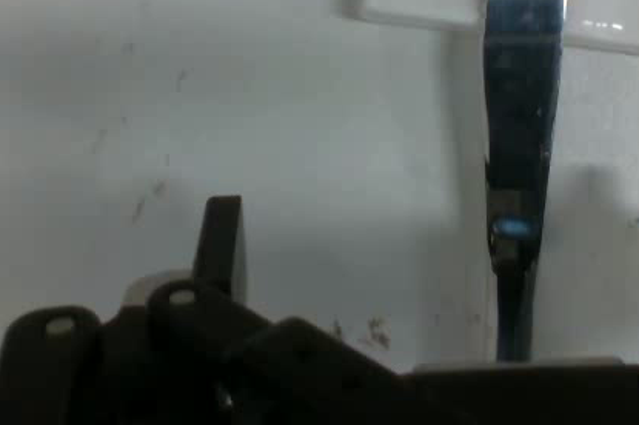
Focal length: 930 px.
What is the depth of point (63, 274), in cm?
23.8
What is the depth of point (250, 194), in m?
0.232
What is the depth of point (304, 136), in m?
0.230
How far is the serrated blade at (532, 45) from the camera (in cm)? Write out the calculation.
Actual size ≈ 1.6 cm
Edges: (483, 41), (560, 48)
Size in the image = √((560 - 483)² + (48 - 41)²) = 77 px
Distance = focal length × actual size / size in the image = 930 × 1.6 / 77 = 19.3 cm
